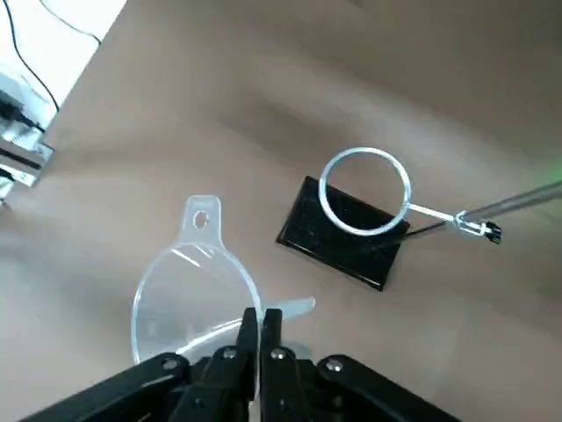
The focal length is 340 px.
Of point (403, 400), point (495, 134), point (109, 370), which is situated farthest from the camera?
point (495, 134)

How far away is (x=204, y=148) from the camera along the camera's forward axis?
2.140ft

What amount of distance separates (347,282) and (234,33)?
541 millimetres

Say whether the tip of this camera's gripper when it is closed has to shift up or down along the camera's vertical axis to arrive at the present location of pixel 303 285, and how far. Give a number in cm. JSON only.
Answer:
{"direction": "down", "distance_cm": 7.4}

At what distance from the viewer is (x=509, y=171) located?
0.644 metres

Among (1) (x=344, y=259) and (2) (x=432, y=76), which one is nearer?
(1) (x=344, y=259)

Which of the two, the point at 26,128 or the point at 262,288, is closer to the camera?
the point at 262,288

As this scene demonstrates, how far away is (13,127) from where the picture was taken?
0.660 m

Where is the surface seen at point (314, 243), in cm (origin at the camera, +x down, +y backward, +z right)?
(4.9, -61.3, 5.8)

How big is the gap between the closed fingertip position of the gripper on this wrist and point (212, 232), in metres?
0.066

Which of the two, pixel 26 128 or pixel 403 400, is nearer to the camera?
pixel 403 400

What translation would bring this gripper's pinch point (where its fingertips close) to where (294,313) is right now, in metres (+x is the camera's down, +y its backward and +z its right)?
(0.120, -0.441, 0.029)

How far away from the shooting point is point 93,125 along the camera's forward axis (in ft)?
2.166

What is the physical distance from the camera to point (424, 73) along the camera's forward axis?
675 mm

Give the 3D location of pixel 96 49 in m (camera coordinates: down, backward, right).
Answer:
(-0.338, -0.687, -0.379)

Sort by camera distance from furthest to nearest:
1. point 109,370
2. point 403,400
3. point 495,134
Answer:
1. point 495,134
2. point 109,370
3. point 403,400

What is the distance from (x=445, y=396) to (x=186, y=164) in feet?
2.038

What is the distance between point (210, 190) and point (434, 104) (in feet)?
1.530

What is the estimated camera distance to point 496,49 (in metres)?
0.683

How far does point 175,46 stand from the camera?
0.686 m

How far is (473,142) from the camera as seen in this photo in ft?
2.140

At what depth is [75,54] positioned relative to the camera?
0.686 m

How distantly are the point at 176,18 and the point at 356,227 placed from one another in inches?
22.01

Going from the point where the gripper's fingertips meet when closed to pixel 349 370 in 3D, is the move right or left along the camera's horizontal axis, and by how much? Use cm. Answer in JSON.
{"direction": "right", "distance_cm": 2.8}

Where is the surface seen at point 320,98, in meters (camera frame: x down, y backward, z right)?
(-0.229, -0.667, 0.074)

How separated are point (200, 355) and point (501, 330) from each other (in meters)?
0.616

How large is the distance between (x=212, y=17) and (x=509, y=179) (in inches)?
26.38
